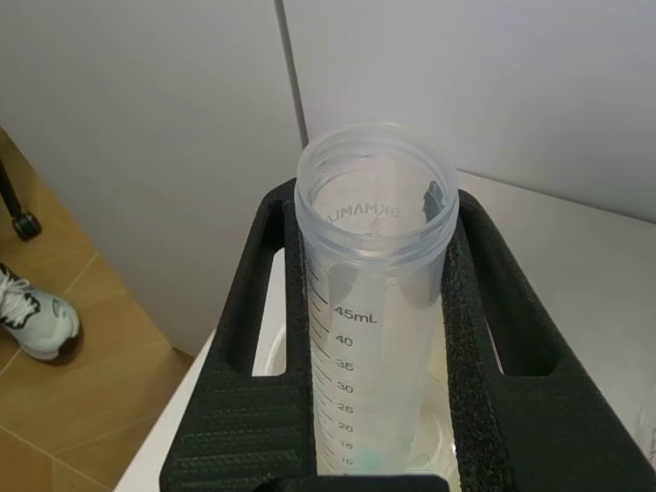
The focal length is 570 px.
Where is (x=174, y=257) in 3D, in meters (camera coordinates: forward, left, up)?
(0.756, 0.203, -0.015)

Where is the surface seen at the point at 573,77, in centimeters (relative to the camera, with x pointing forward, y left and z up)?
(26.7, -11.6, 8.0)

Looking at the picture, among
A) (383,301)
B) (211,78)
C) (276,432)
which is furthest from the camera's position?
(211,78)

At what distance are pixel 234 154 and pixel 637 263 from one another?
1.018ft

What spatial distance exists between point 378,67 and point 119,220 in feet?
1.73

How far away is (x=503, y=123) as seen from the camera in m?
0.31

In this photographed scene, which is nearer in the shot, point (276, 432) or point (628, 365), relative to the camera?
point (276, 432)

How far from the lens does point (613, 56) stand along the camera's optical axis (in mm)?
249

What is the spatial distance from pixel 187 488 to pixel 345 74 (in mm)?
295

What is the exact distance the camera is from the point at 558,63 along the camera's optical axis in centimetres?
26.4

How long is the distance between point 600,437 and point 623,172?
0.27m

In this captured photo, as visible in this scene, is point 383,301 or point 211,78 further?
point 211,78

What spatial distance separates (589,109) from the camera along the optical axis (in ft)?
0.91

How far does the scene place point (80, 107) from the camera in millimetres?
545

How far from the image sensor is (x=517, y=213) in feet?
1.10

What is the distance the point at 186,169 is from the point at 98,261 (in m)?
0.87

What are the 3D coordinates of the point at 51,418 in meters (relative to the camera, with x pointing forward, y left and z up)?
(1.116, 0.537, -0.335)

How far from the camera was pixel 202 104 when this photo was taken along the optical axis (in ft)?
1.44

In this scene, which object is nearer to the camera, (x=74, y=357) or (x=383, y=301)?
(x=383, y=301)

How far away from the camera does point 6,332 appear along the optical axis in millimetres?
1236

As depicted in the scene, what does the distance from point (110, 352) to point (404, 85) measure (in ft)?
3.40

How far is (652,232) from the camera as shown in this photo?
30.8 cm

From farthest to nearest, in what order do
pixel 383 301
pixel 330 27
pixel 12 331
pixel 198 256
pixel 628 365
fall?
pixel 12 331 > pixel 198 256 > pixel 330 27 > pixel 628 365 > pixel 383 301
